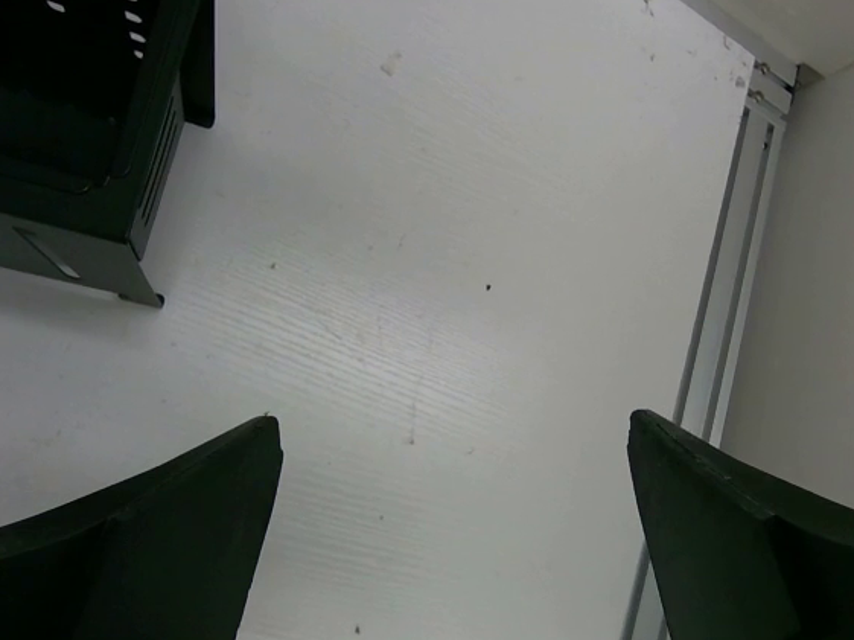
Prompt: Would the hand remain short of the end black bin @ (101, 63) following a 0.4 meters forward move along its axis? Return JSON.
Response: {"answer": false}

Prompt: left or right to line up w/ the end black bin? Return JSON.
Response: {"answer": "left"}

